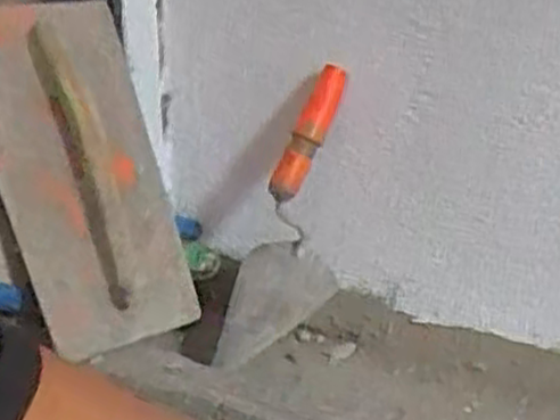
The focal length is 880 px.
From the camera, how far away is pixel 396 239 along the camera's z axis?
2.923 feet

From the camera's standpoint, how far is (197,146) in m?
0.957

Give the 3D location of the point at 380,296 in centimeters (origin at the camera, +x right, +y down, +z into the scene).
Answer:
(10.6, 9.1, 91.7)

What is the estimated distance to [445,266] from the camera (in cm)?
87.5

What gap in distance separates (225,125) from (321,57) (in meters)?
0.144

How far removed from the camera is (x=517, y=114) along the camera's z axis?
0.786 m

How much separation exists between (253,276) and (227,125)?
0.163 meters

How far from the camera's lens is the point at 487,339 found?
87.0cm

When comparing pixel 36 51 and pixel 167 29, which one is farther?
pixel 167 29

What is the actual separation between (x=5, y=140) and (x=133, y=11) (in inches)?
7.21

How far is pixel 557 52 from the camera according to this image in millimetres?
727

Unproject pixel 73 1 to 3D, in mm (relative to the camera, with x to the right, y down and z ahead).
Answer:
(-190, -193, 841)

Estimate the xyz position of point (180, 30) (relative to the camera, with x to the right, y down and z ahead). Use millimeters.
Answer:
(-100, -182, 907)

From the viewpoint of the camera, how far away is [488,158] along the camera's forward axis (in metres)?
0.823

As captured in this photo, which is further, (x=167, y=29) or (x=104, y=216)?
(x=167, y=29)

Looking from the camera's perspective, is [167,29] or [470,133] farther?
[167,29]

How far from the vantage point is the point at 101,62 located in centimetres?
82.7

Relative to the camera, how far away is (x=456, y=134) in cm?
82.6

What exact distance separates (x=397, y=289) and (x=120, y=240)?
0.291 m

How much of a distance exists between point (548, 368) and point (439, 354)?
4.37 inches

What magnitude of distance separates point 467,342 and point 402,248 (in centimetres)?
11.7
